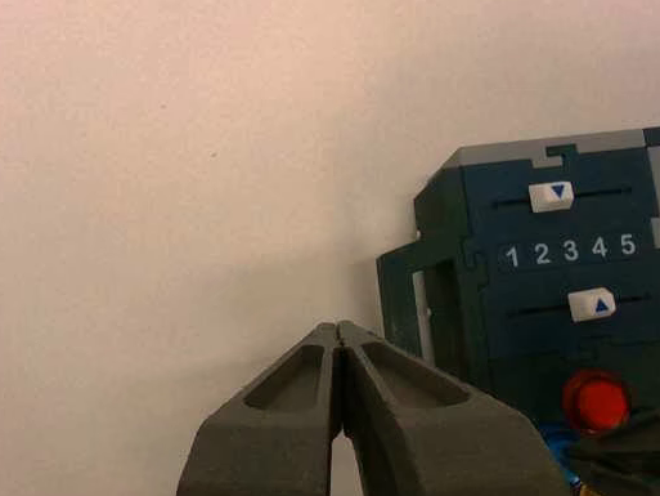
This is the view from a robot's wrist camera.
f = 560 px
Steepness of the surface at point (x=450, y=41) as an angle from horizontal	0 degrees
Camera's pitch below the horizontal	82 degrees
